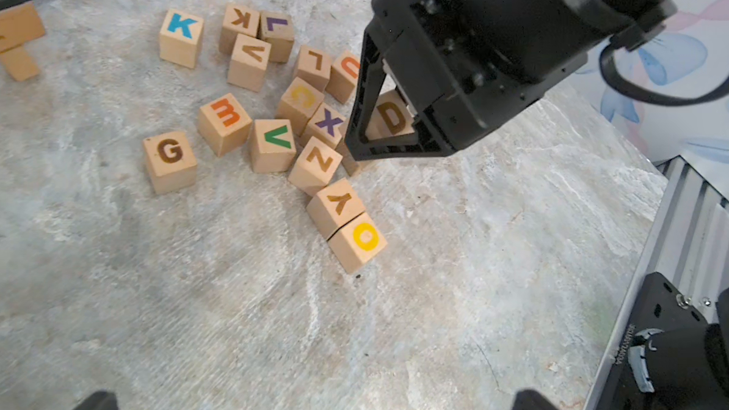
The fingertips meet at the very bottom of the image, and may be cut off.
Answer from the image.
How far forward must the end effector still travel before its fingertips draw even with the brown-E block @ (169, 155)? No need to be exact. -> 20 cm ahead.
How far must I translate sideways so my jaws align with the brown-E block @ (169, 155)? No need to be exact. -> Close to 10 cm left.
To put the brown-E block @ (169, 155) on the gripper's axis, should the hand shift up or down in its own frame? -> You'd move down.
